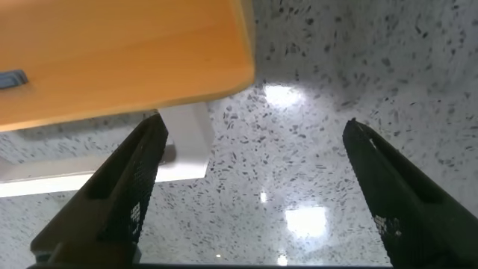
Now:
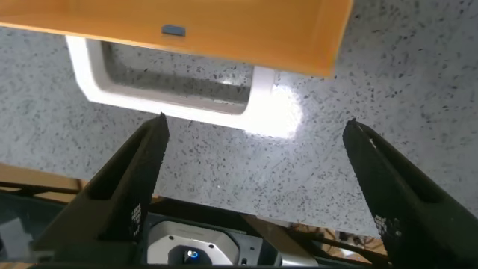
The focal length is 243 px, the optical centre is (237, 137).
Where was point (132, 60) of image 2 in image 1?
hidden
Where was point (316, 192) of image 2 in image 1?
[342, 246]
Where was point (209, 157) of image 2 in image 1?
[220, 243]
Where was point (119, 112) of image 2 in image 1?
hidden
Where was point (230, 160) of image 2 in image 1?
[241, 241]
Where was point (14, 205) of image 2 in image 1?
out of view
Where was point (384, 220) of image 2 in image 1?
on the gripper
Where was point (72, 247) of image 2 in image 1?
on the gripper
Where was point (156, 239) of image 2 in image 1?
out of view
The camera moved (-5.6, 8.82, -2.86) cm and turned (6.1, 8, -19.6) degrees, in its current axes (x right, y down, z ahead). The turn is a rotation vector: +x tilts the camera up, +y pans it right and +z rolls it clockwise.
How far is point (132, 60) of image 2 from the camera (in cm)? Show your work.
Same point in image 1: hidden, so can't triangulate
Depth by eye ≈ 20.4 cm
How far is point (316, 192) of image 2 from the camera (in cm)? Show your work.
Same point in image 1: (342, 246)
Lens distortion: small
With the camera's turn undone = (342, 246) rotated by (-6.1, -8, 19.6) degrees = (262, 298)
Shift in y = 298 - 192 = 106 px
Pixels from centre = 298 - 137 = 161 px
Depth = (focal length * move down - pixels from centre * move ahead) / shift = (243 * 8.82 - 161 * (-2.86)) / 106 = (2143.26 - (-460.46)) / 106 = 2603.72 / 106 = 24.6 cm
